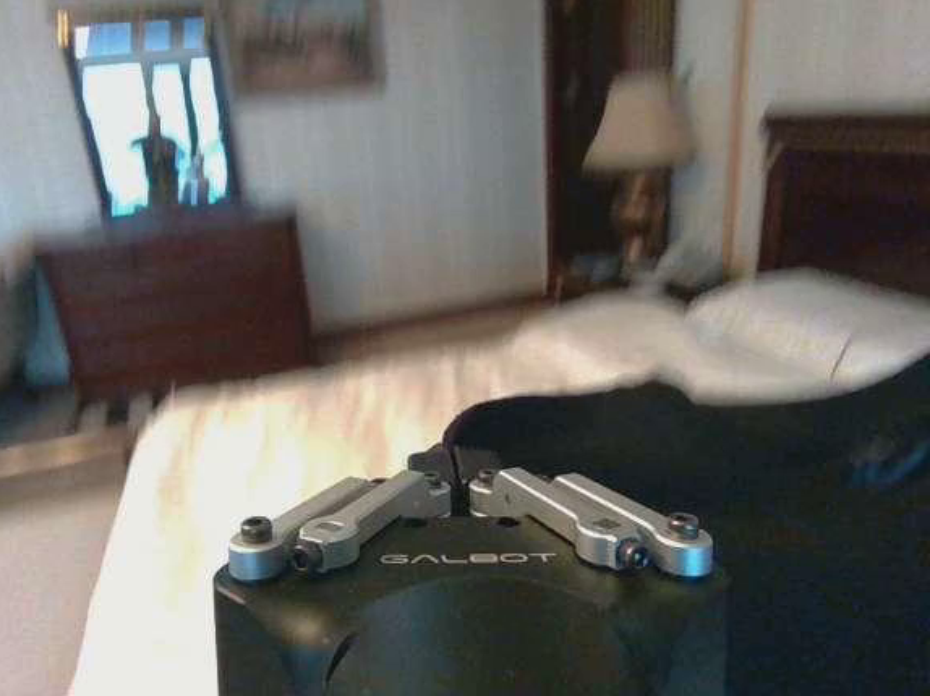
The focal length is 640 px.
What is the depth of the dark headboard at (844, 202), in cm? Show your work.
Physical size ≈ 49.1 cm
Edges: (844, 114), (844, 274)
Size in the image = 274 − 114 = 160 px
Distance = focal length × physical size / size in the image = 640 × 49.1 / 160 = 196.4 cm
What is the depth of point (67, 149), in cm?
315.1
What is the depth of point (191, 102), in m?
3.236
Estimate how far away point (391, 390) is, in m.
1.650
